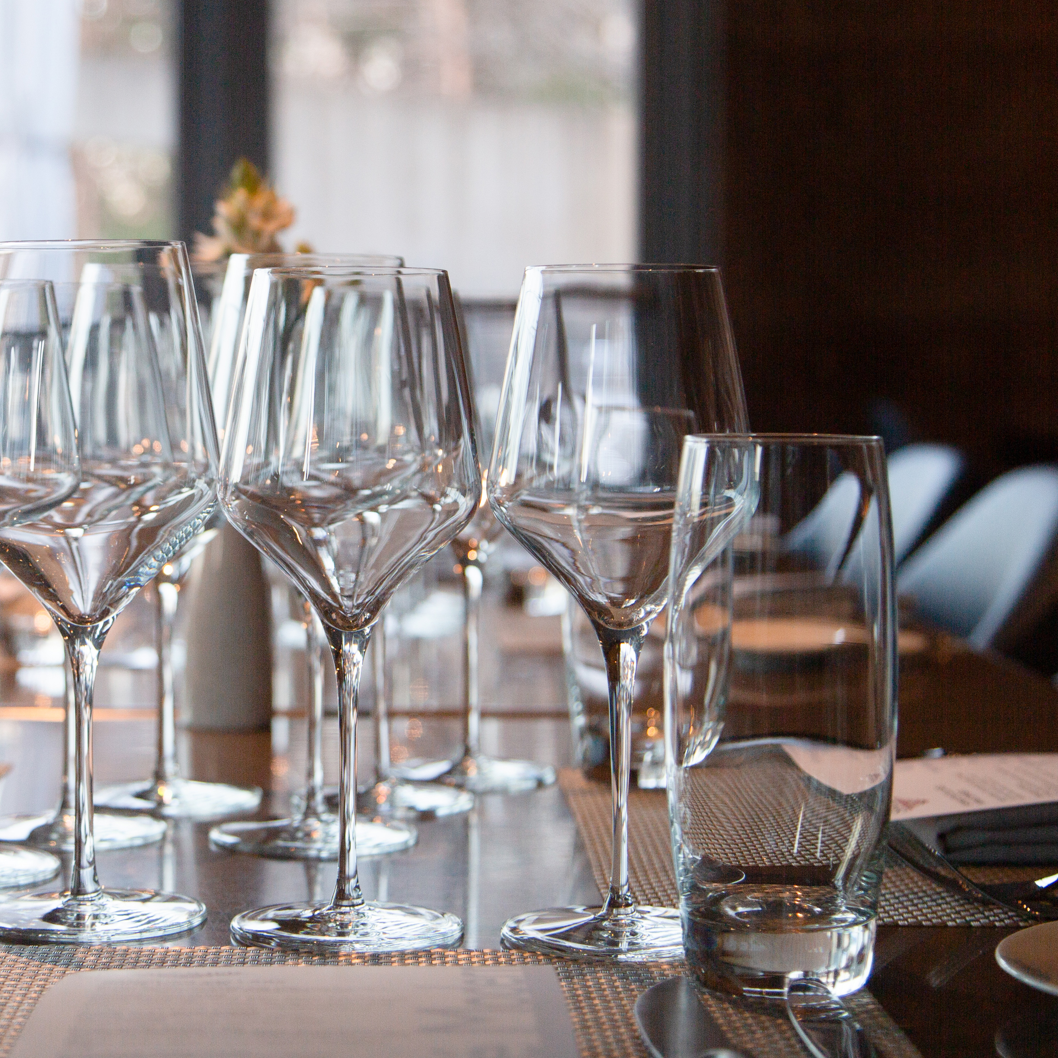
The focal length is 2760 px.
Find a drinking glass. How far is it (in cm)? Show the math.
Position in the image: (82, 495)
Edge pixels: (82, 242), (82, 942)
Span in the image = 942 - 242 = 700 px
Actual span: about 21.8 cm
Depth = focal length * actual span / span in the image = 2760 * 21.8 / 700 = 86.0 cm
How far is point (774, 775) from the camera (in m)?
0.759
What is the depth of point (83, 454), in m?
0.864
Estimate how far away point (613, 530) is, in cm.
84.4
